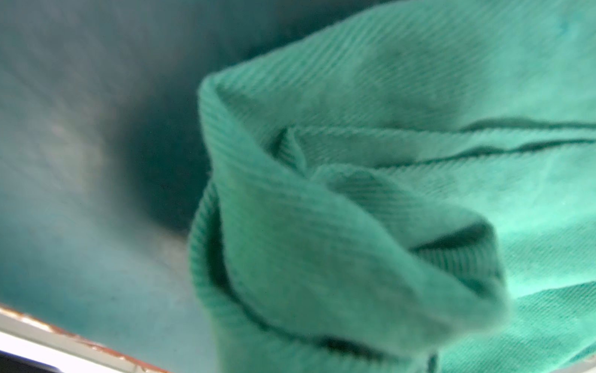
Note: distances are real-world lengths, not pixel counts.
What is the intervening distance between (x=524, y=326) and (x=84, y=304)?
0.20 meters

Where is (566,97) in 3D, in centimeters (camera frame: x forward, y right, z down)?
(7.5, 7.9, -2.5)

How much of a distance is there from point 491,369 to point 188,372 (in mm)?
154

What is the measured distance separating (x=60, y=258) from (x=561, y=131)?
6.26 inches

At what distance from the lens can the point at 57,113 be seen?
54mm

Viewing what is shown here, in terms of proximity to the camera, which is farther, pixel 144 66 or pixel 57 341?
pixel 57 341

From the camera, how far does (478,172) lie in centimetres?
8.0

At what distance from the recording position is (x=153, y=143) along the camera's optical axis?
6.3cm

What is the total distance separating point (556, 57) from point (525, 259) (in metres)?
0.08

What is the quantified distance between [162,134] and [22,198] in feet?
0.13

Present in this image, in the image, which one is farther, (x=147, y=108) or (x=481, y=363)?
(x=481, y=363)

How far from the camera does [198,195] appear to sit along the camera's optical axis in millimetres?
76

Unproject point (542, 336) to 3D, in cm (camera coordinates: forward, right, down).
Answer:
(13.7, 12.4, 7.1)

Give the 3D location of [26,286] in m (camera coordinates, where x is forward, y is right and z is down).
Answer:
(0.078, -0.086, 0.029)

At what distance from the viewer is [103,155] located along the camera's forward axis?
0.06 m

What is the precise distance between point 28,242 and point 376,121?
0.345 feet

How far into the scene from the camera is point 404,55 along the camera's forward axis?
64 millimetres

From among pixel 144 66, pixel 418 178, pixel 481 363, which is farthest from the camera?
pixel 481 363

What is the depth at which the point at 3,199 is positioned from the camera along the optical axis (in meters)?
0.06

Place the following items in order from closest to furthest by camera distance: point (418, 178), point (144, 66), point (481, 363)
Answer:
point (144, 66) < point (418, 178) < point (481, 363)

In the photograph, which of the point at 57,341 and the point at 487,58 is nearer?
the point at 487,58

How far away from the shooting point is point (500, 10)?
60 mm

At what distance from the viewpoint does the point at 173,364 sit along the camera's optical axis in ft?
0.41
